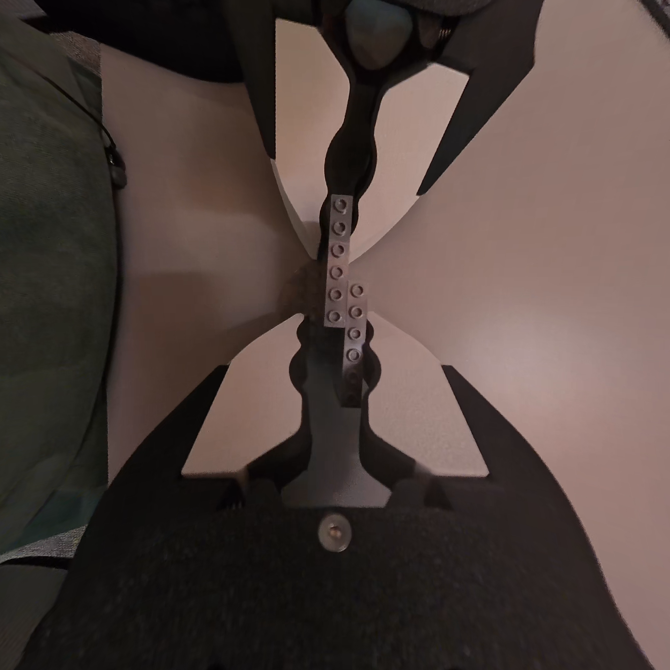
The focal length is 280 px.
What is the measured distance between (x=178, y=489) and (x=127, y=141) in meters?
0.216

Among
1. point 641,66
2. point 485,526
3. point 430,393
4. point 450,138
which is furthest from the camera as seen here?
point 641,66

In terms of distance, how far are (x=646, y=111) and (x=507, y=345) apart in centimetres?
15.0

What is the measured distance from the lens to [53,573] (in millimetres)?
221

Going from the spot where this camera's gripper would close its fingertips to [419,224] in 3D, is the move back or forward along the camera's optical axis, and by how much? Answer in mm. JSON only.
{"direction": "forward", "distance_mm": 21}

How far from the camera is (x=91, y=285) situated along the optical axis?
155 mm

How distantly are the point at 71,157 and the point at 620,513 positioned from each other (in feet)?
1.153

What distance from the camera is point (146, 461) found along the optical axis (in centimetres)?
6.5

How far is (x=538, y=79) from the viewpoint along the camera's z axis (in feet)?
0.526

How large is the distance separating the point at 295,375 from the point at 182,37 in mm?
204

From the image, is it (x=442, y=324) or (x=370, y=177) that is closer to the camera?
(x=370, y=177)

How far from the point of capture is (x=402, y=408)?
0.257 feet

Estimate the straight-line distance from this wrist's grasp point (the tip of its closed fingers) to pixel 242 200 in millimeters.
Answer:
97

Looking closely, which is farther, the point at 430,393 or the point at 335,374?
the point at 335,374

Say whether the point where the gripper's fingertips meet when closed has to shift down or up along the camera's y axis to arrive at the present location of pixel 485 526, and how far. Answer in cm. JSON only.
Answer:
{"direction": "down", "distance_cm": 4.5}

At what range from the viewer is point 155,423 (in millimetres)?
175

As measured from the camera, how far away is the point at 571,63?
15.9 centimetres

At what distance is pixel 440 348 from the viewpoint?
0.539 feet

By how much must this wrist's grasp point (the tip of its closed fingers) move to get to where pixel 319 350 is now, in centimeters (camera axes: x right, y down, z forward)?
(-0.9, 1.8, 2.0)

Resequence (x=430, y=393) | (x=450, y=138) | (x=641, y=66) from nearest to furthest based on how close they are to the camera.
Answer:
(x=430, y=393)
(x=450, y=138)
(x=641, y=66)

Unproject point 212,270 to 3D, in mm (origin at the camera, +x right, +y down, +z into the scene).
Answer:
(-76, -39, 173)

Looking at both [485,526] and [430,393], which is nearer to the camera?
[485,526]

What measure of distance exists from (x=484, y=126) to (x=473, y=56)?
0.090 meters

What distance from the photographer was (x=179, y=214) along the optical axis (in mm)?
174

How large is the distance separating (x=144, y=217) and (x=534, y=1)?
201 mm

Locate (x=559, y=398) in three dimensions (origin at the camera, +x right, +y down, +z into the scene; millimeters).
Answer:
(128, 36, 160)

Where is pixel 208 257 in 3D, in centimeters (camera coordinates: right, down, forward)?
(-7.8, -4.8, 17.3)
